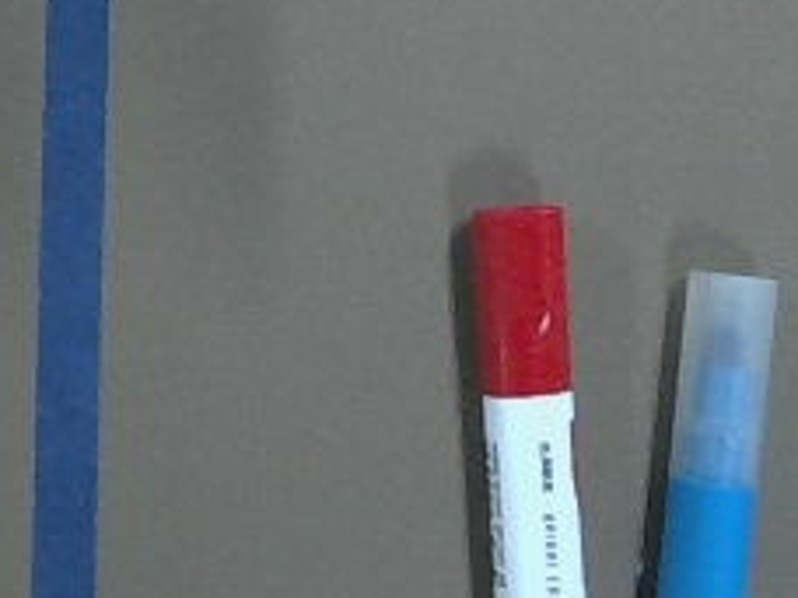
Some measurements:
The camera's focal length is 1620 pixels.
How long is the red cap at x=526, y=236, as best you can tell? 30 millimetres, roughly.
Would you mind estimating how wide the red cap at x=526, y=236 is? About 14 millimetres, judging by the image.
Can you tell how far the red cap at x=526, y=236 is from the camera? Its depth is about 266 millimetres.
